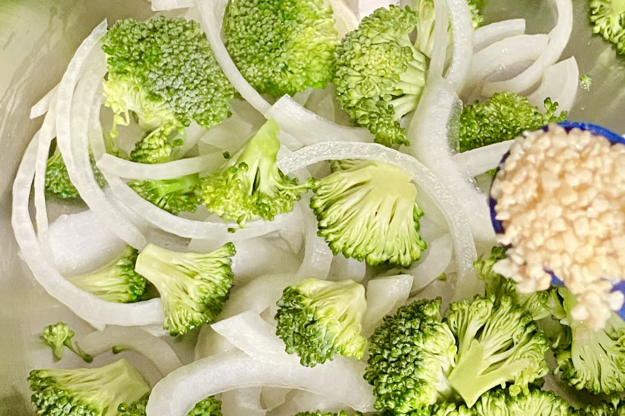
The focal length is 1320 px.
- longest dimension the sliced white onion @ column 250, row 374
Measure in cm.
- Around 5.9 centimetres
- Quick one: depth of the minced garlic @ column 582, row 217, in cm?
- Around 30.2 centimetres
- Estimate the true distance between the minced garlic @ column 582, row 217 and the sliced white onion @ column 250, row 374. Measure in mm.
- Around 115 millimetres
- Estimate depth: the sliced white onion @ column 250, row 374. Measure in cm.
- Around 36.5 centimetres
